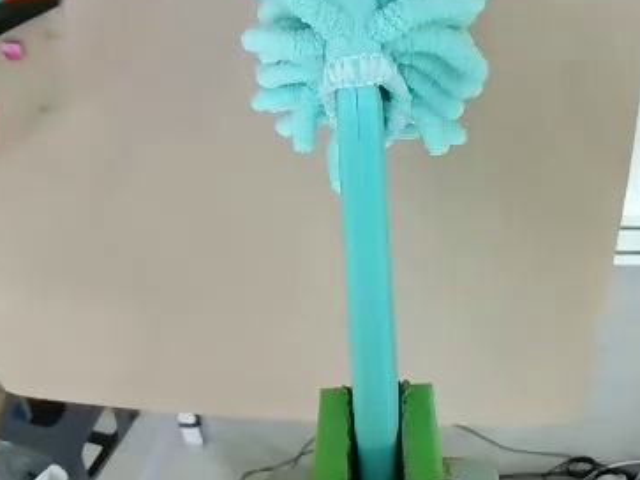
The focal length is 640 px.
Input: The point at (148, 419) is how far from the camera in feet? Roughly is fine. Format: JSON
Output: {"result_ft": 7}
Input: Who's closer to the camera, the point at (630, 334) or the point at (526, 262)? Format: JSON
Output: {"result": "point at (526, 262)"}
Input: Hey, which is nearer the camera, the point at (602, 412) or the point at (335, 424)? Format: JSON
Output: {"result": "point at (335, 424)"}
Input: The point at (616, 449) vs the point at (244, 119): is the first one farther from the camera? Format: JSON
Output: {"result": true}
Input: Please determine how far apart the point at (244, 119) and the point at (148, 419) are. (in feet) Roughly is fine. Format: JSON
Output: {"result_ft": 6}
